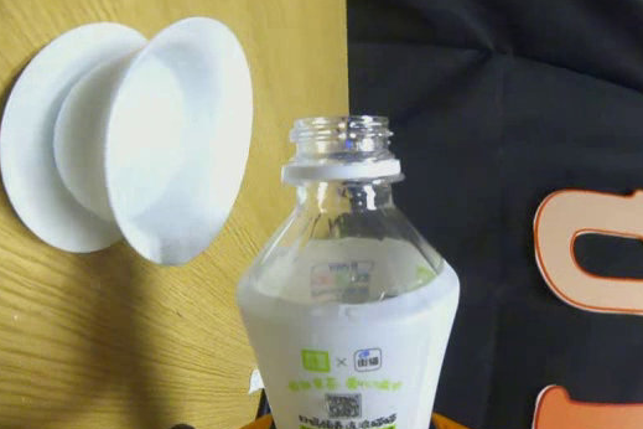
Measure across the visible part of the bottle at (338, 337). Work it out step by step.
Real span ≈ 4.8 cm
Edge pixels: (243, 321), (442, 355)
Span in pixels = √((442 − 243)² + (355 − 321)²) = 202 px
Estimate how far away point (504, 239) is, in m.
0.548
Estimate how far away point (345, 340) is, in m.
0.078
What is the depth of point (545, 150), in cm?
61.8
